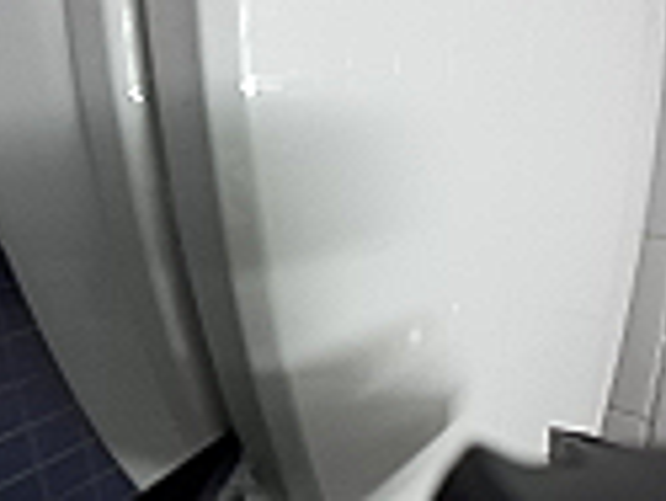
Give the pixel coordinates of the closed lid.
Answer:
(434, 199)

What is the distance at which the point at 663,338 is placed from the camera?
407 millimetres

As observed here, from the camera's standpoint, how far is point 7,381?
475mm

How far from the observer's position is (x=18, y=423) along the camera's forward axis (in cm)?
48.6

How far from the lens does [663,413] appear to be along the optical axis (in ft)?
1.319

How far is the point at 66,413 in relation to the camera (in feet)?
1.718
